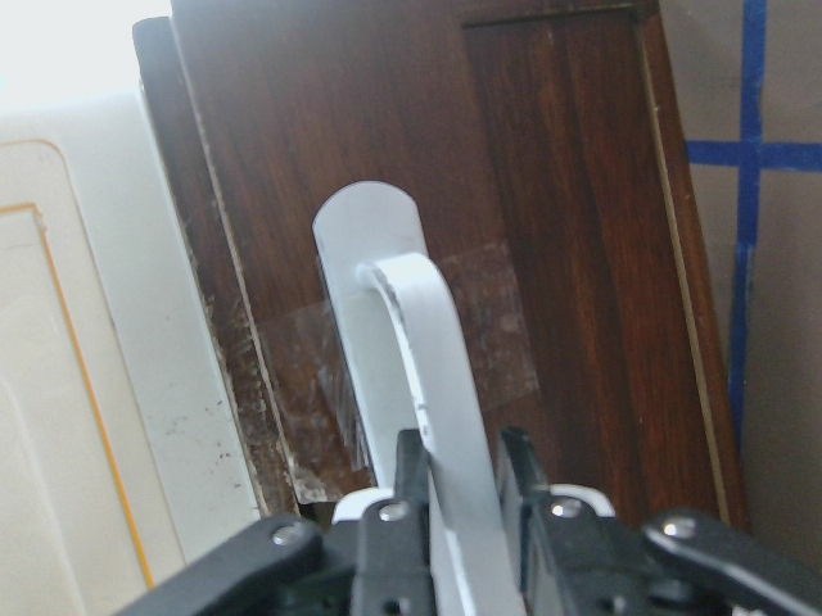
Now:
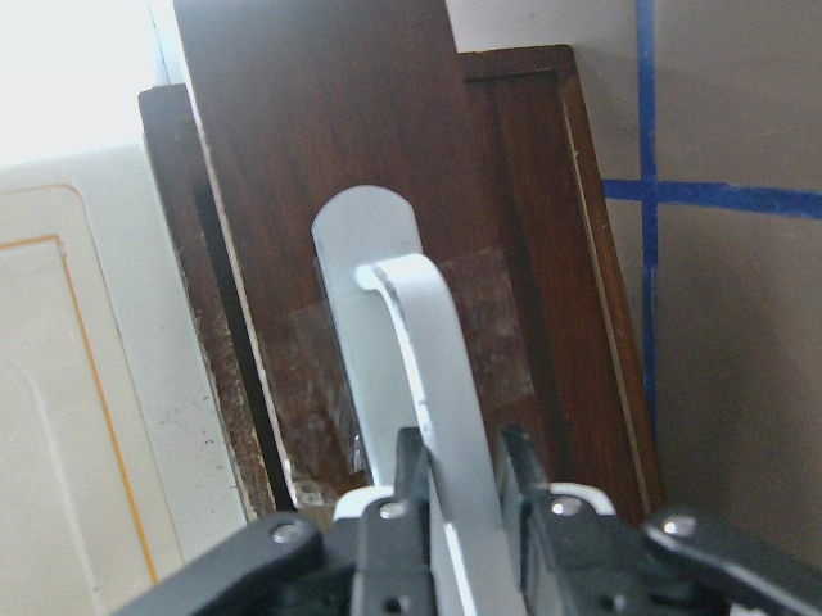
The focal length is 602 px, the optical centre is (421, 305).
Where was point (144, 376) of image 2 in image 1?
[145, 377]
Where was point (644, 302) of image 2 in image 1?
[734, 286]
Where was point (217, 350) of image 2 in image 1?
[234, 346]
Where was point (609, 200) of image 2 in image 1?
[695, 166]
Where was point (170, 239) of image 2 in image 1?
[174, 209]
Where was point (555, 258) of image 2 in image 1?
[630, 234]
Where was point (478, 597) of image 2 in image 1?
moved
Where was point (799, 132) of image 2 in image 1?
out of view
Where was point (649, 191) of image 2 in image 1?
[750, 155]
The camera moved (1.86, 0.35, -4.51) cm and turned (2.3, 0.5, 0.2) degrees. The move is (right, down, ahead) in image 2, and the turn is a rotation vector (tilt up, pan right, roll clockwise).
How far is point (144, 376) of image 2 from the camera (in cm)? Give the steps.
Match in image 1: (145, 377)
Lens distortion: small
Without the rotation = (145, 377) rotated by (-2.3, -0.5, -0.2) degrees = (137, 403)
Parallax in y = 403 - 376 = 27 px
Pixels from centre = 403 - 305 = 98 px
Depth = (focal length * move down - pixels from centre * move ahead) / parallax = (602 * 0.35 - 98 * (-4.51)) / 27 = (210.7 - (-441.98)) / 27 = 652.68 / 27 = 24.2 cm
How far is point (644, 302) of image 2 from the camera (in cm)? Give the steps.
Match in image 1: (734, 286)
Lens distortion: small
Without the rotation = (734, 286) rotated by (-2.3, -0.5, -0.2) degrees = (727, 309)
Parallax in x = 727 - 644 = 83 px
Pixels from centre = 727 - 421 = 306 px
Depth = (focal length * move right - pixels from centre * move ahead) / parallax = (602 * 1.86 - 306 * (-4.51)) / 83 = (1119.72 - (-1380.06)) / 83 = 2499.78 / 83 = 30.1 cm
